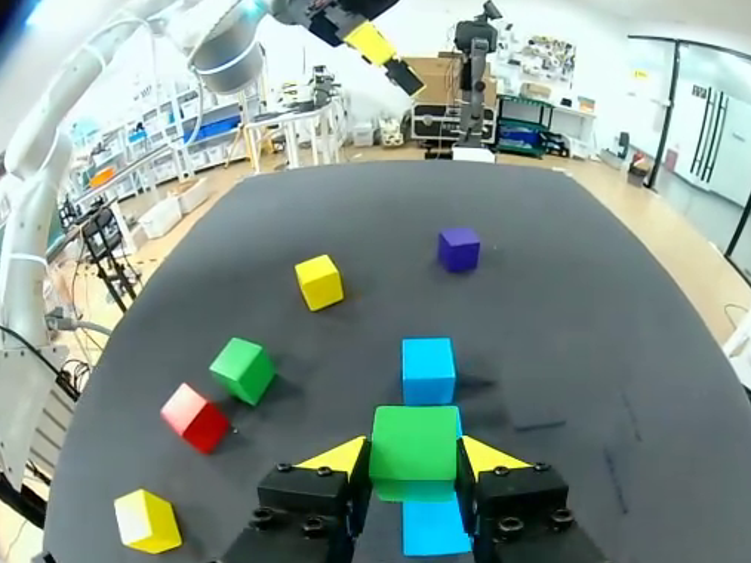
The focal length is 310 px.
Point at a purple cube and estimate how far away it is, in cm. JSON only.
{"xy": [459, 245], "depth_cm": 27.1}
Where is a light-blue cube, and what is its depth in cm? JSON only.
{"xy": [430, 375], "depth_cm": 17.4}
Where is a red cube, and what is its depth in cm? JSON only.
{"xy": [196, 418], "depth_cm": 14.5}
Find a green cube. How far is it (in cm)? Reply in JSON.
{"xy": [242, 368], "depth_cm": 17.2}
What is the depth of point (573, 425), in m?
0.181
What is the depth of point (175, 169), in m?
2.950
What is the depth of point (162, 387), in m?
0.187
